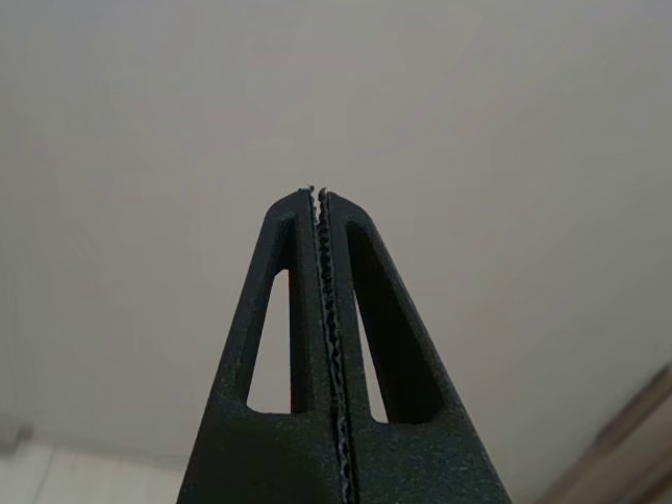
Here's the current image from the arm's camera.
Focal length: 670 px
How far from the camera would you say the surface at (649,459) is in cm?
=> 70.2 cm
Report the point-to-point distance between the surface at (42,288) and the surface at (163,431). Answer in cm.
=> 22.5 cm
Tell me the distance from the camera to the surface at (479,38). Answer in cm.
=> 42.3 cm
